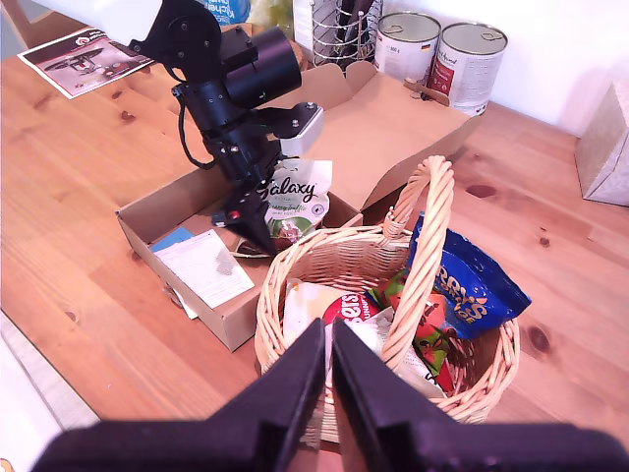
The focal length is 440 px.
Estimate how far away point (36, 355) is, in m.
0.458
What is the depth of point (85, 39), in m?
0.913
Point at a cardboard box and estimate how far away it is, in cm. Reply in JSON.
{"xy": [601, 152], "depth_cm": 60.9}
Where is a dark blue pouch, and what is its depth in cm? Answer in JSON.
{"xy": [482, 294], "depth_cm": 35.1}
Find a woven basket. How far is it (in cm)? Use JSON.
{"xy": [355, 260], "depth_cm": 45.2}
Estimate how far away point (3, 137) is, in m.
0.699
